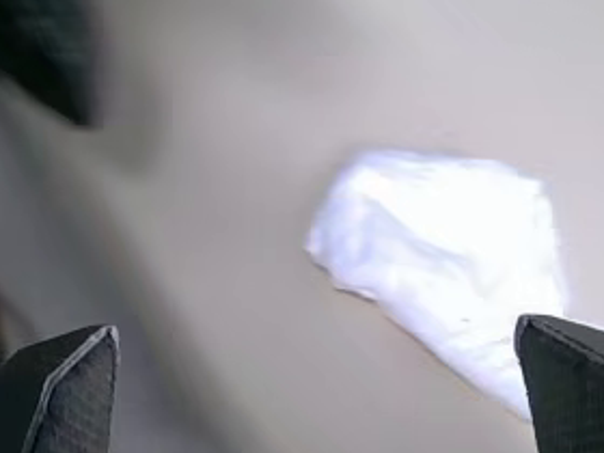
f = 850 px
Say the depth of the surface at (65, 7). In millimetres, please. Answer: 186 millimetres
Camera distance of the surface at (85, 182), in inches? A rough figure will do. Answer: 10 inches
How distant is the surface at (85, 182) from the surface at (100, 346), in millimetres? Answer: 159 millimetres
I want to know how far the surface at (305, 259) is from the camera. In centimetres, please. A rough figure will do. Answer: 24 centimetres
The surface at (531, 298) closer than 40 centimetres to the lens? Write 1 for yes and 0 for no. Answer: 1
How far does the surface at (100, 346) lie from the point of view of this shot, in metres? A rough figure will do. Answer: 0.09 metres
